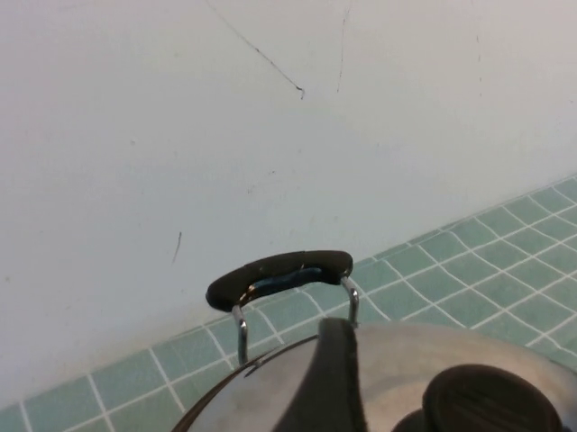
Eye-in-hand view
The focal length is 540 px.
Can you tell me which is farther away, the spot at (221, 79) or the spot at (329, 409)?
spot at (221, 79)
If I'm looking through this camera, how far away is the spot at (121, 371)? Use cm.
48.5
distance from camera to the spot at (211, 208)? Use cm.
48.1
